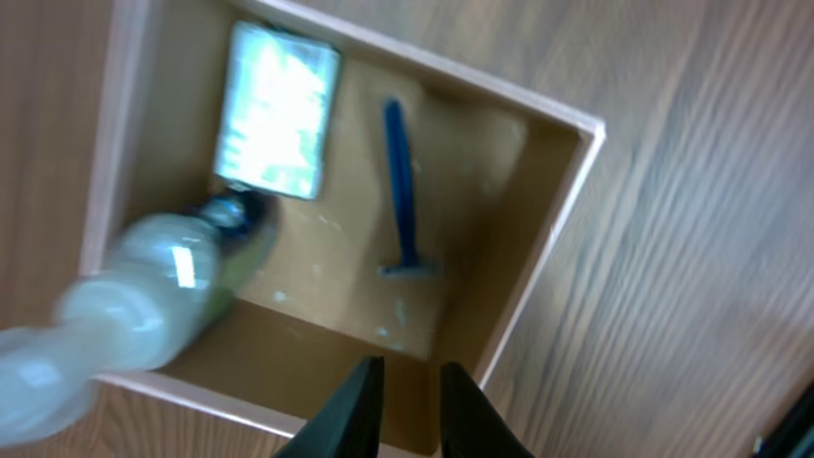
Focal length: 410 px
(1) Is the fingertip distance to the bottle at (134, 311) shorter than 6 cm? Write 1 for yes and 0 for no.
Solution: 0
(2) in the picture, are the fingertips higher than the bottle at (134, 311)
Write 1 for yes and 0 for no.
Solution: 0
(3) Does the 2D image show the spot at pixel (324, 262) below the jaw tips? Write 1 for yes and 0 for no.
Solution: 0
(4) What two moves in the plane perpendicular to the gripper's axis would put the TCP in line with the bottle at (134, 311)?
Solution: 10.5 cm left, then 2.6 cm down
